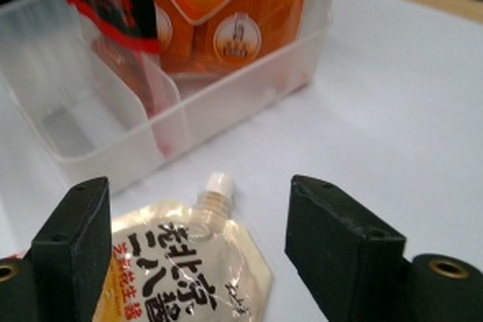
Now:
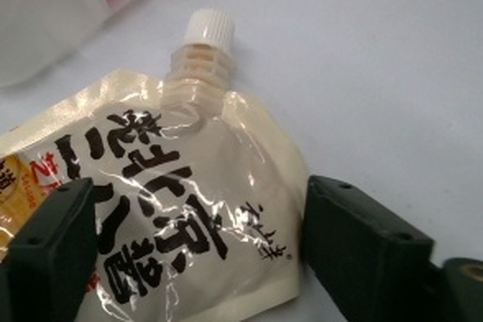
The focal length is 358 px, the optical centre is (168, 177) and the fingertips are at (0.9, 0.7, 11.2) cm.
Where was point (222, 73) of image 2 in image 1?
[225, 209]
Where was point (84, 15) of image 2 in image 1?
[148, 160]
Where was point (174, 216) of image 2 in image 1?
[189, 282]
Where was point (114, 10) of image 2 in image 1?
[166, 160]
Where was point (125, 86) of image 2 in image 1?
[169, 208]
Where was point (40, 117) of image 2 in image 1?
[118, 219]
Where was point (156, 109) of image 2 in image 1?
[186, 223]
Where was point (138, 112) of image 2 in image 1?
[176, 225]
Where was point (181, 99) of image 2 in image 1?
[201, 221]
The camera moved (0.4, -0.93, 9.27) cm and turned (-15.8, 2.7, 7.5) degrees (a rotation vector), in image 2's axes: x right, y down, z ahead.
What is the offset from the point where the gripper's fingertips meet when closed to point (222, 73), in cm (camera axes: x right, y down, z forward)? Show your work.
In image 1: (225, 209)
Lens distortion: small
With the camera's turn undone = (225, 209) rotated by (15.8, -2.7, -7.5) degrees = (206, 103)
Shift in y = 103 - 73 = 30 px
Pixels from centre = 103 - 177 = -74 px
Depth = (focal length * move down - pixels from centre * move ahead) / shift = (358 * (-0.93) - (-74) * 9.27) / 30 = (-332.94 - (-685.98)) / 30 = 353.04 / 30 = 11.8 cm
Right of the camera = (x - centre x) * depth / focal length = (222 - 168) * 11.8 / 358 = 1.8 cm
Down from the camera = (y - centre y) * depth / focal length = (73 - 177) * 11.8 / 358 = -3.4 cm
Offset = (right, down, depth) - fingertips = (1.8, -3.4, 11.8) - (0.9, 0.7, 11.2) = (0.9, -4.1, 0.6) cm
If I closed now, would that point be between the fingertips? no
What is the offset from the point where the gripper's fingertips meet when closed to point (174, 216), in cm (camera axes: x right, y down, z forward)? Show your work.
In image 1: (189, 282)
Lens distortion: small
With the camera's turn undone = (189, 282) rotated by (15.8, -2.7, -7.5) degrees = (178, 178)
Shift in y = 178 - 216 = -38 px
Pixels from centre = 178 - 177 = 1 px
Depth = (focal length * move down - pixels from centre * move ahead) / shift = (358 * (-0.93) - 1 * 9.27) / (-38) = (-332.94 - 9.27) / (-38) = -342.21 / (-38) = 9.0 cm
Right of the camera = (x - centre x) * depth / focal length = (174 - 168) * 9.0 / 358 = 0.2 cm
Down from the camera = (y - centre y) * depth / focal length = (216 - 177) * 9.0 / 358 = 1.0 cm
Offset = (right, down, depth) - fingertips = (0.2, 1.0, 9.0) - (0.9, 0.7, 11.2) = (-0.7, 0.3, -2.2) cm
If I closed now, would that point be between the fingertips? yes
